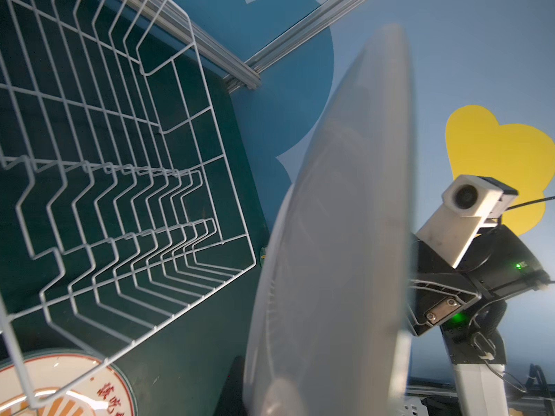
**Measure the point at (426, 84) to the point at (160, 129), straight line.
Options: 121.0 cm | 32.5 cm | 233.7 cm | 62.7 cm**
62.7 cm

**Depth to the point at (500, 288), please.
Options: 45.9 cm | 26.6 cm | 79.1 cm**
26.6 cm

**Distance of the point at (66, 80) from the lens?
Options: 30.9 cm | 21.0 cm**
30.9 cm

**Say the depth of the point at (426, 84).
Options: 62.9 cm | 92.8 cm**
62.9 cm

